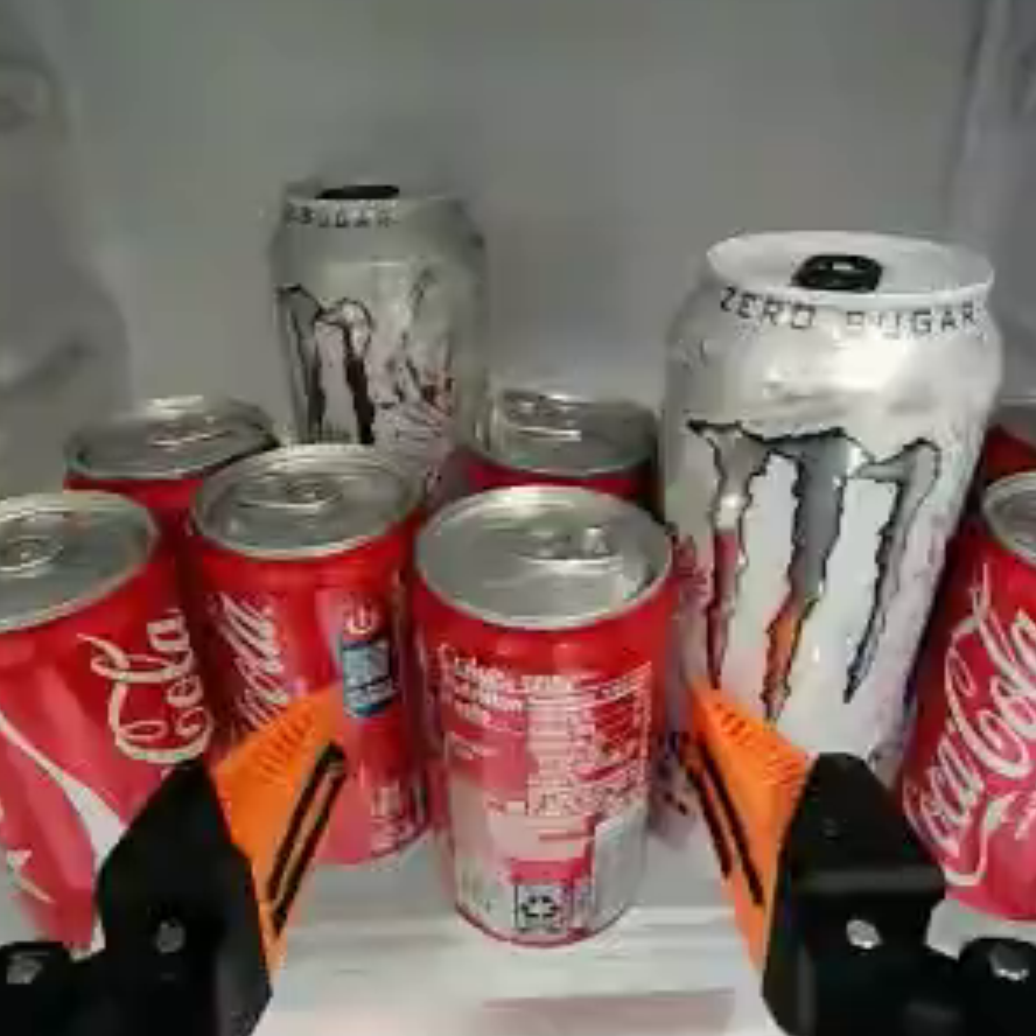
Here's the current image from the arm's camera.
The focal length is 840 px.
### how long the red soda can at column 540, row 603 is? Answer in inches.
4.1

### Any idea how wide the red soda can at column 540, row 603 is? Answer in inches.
1.8

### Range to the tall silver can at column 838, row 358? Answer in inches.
6.5

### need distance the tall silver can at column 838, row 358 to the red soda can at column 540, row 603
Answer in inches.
3.0

